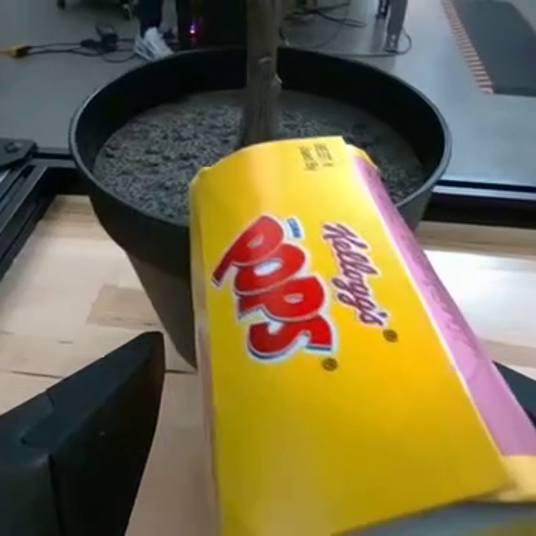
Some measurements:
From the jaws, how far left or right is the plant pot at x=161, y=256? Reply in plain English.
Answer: Relative to the jaws, the side-to-side position of the plant pot at x=161, y=256 is 3.5 cm to the left.
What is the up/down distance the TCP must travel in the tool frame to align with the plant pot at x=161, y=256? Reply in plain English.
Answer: Looking through the wrist camera, the vertical separation between the gripper's forward line and the plant pot at x=161, y=256 is 1.3 cm up.
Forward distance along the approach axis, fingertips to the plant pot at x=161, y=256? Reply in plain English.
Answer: To be level with the plant pot at x=161, y=256, the gripper must still advance 3.2 cm.
